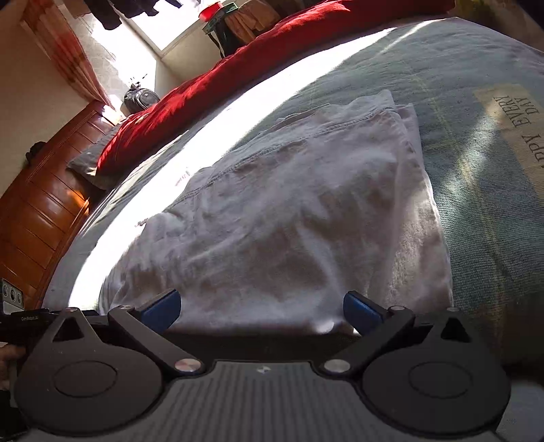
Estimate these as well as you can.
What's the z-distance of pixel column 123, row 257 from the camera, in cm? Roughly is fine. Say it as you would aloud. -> thirty-seven centimetres
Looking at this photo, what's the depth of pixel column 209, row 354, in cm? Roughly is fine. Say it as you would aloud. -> eighteen centimetres
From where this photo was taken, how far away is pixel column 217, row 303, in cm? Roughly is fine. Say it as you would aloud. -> twenty centimetres
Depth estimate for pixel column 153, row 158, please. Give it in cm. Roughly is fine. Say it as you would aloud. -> eighty-five centimetres
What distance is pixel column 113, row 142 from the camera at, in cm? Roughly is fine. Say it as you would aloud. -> one hundred twenty-three centimetres
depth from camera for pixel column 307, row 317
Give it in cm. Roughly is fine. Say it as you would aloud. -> fifteen centimetres
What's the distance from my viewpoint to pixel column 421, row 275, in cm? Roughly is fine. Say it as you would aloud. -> twelve centimetres
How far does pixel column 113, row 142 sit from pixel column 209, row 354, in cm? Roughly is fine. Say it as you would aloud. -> one hundred forty-nine centimetres
